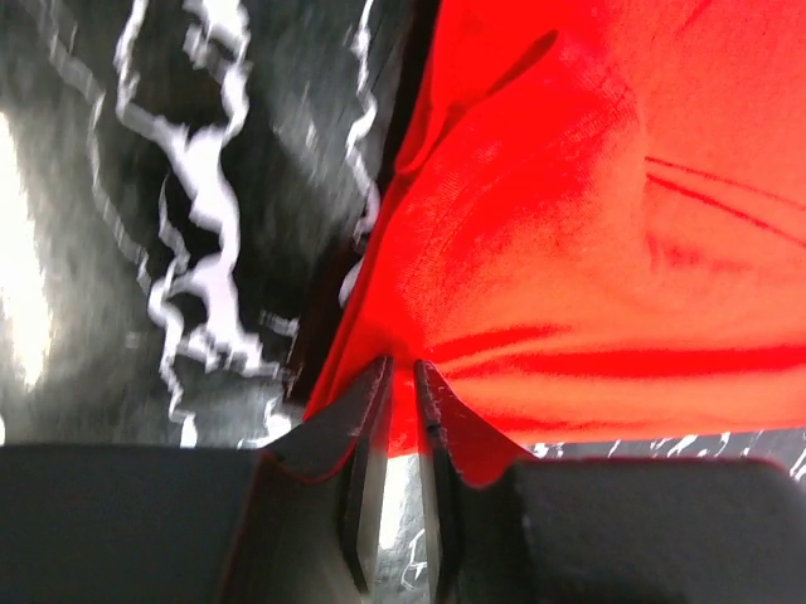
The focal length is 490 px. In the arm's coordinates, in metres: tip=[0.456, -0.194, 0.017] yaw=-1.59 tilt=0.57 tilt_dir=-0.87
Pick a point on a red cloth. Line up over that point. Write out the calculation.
Red cloth: at (588, 242)
Where the gripper would land: (395, 366)
Error right in the picture ≈ 0.061 m
Error up in the picture ≈ 0.034 m
Picture right, in the arm's axes = (cos(yaw), sin(yaw)) = (cos(-1.59), sin(-1.59)) = (-0.019, -1.000)
Picture up, in the arm's axes = (-sin(yaw), cos(yaw)) = (1.000, -0.019)
Move = error right · picture right + error up · picture up = 0.061 · (-0.019, -1.000) + 0.034 · (1.000, -0.019) = (0.033, -0.062) m
Target = tip + move = (0.456, -0.194) + (0.033, -0.062) = (0.489, -0.256) m
Distance to move = √(0.033² + (-0.062)²) = 0.070 m
Lined up already (within 0.02 m)? 0.070 ≥ 0.02, so no
